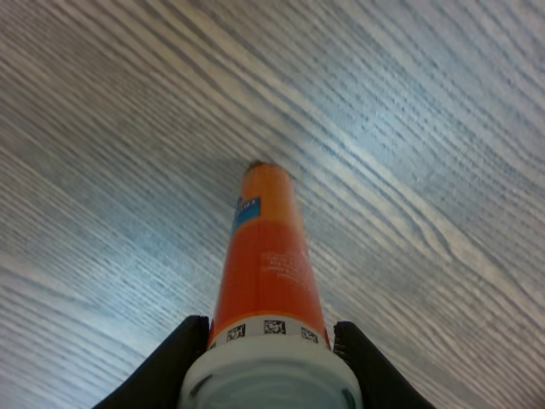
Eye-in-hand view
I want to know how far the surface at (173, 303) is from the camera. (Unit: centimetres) 20.8 centimetres
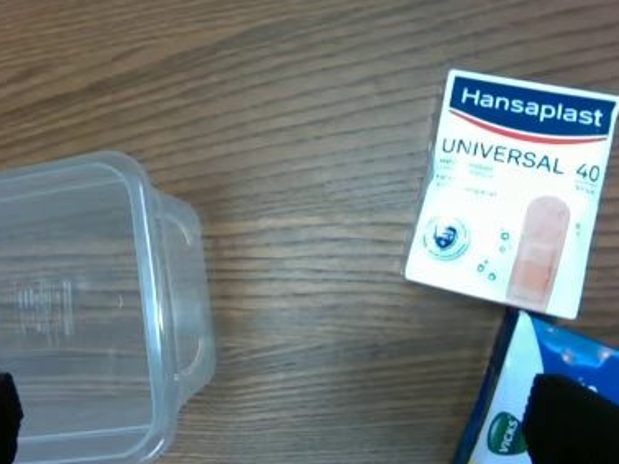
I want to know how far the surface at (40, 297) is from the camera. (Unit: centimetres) 33.3 centimetres
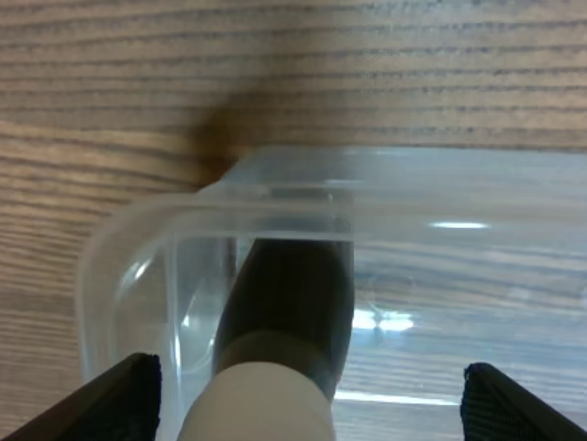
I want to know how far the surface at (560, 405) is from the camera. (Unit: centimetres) 20.5 centimetres
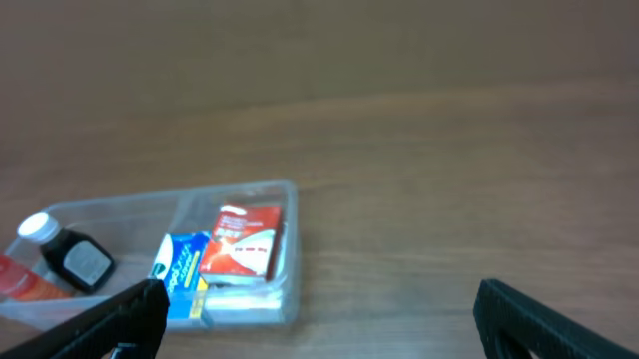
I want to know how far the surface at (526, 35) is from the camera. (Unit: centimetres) 56.3 centimetres
